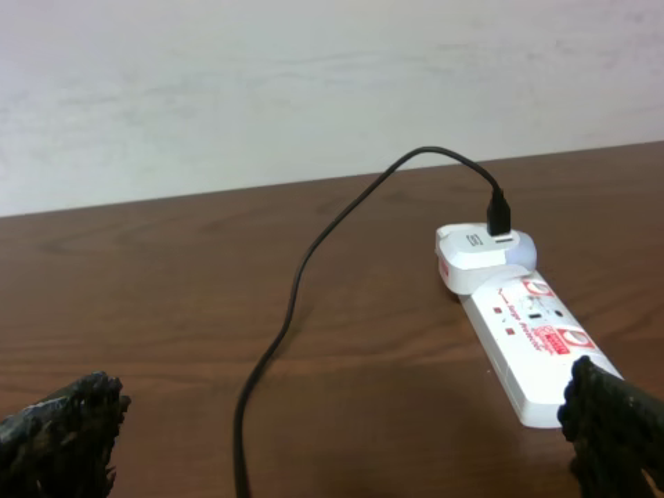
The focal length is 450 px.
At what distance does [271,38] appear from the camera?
525 millimetres

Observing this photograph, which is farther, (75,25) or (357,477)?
(75,25)

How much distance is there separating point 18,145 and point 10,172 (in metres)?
0.042

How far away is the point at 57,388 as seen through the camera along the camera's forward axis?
1.107ft

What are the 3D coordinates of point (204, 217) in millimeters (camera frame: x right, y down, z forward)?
(-160, -39, 560)

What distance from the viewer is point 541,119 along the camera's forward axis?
1.959ft

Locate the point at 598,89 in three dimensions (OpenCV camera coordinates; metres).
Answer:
(0.347, -0.208, 0.579)

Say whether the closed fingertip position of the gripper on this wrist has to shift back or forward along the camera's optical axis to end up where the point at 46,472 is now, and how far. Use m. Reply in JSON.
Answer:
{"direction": "back", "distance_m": 0.025}

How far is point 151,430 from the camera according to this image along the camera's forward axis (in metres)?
0.295

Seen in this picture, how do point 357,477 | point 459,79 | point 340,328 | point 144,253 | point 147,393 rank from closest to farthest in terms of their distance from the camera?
point 357,477 < point 147,393 < point 340,328 < point 144,253 < point 459,79

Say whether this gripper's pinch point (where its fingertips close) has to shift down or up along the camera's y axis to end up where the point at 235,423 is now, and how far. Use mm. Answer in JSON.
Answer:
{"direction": "down", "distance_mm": 79}

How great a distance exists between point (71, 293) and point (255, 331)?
0.213 metres

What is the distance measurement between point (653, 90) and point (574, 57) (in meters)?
0.126

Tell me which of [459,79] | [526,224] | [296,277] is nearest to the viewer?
[296,277]

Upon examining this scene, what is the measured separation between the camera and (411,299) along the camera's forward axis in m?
0.382

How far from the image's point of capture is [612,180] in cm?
52.9

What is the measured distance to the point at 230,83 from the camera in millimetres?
549

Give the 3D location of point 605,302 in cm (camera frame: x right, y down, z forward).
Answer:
(21.7, 4.2, 35.5)

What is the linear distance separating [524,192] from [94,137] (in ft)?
1.763

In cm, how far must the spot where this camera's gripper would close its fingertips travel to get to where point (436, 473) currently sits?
18.8

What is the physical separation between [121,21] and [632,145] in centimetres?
67.4

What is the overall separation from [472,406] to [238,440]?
149mm

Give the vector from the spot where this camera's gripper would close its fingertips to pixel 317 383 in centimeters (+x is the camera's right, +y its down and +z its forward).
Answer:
(-1.0, 6.0, 21.9)

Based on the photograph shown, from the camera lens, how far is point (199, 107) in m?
0.560

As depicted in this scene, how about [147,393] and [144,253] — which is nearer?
[147,393]

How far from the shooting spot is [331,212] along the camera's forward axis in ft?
1.749

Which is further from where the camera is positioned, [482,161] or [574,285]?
[482,161]
